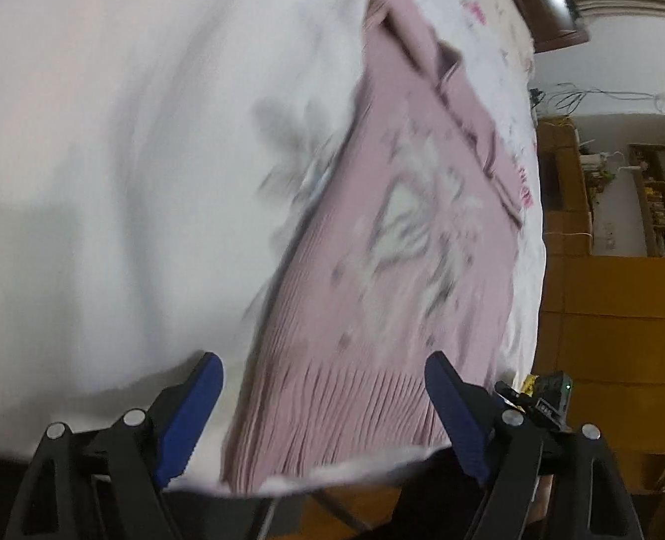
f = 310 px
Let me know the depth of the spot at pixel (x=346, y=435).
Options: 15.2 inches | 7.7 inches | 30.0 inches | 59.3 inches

7.7 inches

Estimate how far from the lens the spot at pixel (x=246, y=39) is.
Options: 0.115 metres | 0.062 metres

0.115 metres

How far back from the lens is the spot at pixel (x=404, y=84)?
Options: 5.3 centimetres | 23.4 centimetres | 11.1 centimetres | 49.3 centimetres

23.4 centimetres

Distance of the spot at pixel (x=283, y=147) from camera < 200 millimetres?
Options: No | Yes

Yes

